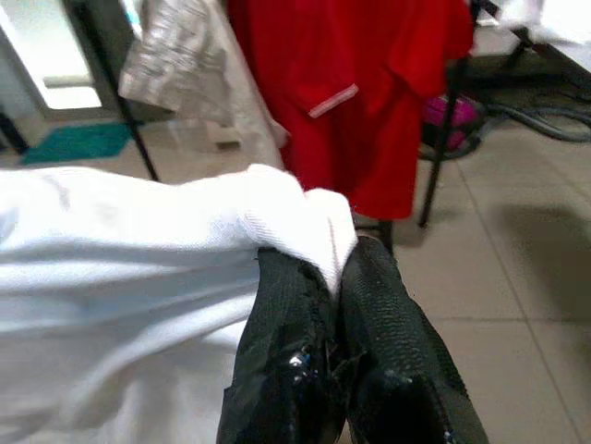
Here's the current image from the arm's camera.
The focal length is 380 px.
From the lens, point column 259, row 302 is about 69 millimeters away.
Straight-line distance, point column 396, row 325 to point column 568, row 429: 953 millimeters.
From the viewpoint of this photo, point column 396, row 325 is 62 millimeters away.
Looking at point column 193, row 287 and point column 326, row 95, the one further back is point column 326, row 95.
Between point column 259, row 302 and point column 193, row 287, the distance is 50 millimeters.
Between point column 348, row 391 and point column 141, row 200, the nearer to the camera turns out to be point column 348, row 391.
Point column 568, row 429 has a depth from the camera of 745 millimeters.
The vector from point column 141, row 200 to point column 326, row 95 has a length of 607 millimeters.
